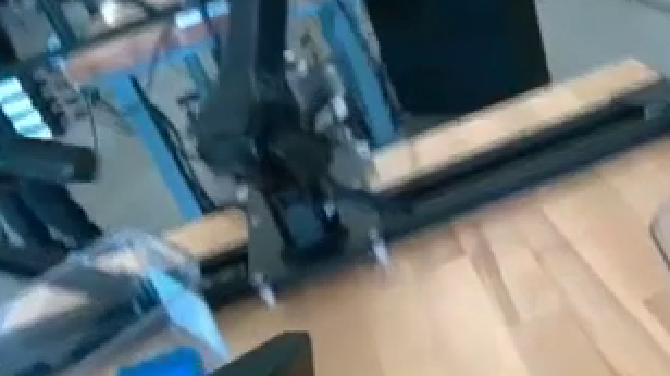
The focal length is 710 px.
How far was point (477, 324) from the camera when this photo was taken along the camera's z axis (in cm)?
51.0

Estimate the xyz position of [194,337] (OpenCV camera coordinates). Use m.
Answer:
(-0.112, 0.124, 0.597)

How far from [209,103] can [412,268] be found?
21.5 centimetres

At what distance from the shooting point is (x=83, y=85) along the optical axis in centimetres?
186.9

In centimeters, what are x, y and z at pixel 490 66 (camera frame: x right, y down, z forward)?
(58.0, -44.8, 257.9)

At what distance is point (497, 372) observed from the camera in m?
0.461

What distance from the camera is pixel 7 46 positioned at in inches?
17.36

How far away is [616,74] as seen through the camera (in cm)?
75.9

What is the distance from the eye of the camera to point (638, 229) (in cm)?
53.4

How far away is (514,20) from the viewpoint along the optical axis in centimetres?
252.2

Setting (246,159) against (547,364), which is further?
(246,159)

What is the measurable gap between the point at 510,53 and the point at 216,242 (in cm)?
198.8

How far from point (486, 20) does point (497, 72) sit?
197mm

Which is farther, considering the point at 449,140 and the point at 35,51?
the point at 35,51

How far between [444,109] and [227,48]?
224.8 centimetres

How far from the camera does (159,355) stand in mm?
585

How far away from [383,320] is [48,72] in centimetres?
158.7

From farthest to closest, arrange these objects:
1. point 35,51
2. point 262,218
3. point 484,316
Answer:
point 35,51
point 262,218
point 484,316

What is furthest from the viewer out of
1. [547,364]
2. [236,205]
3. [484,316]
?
[236,205]

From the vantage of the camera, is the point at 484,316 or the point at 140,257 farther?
the point at 140,257

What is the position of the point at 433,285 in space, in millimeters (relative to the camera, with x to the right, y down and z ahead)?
(82, 80, 569)

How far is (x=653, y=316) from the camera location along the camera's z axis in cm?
44.8

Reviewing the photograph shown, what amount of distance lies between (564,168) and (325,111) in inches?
8.88
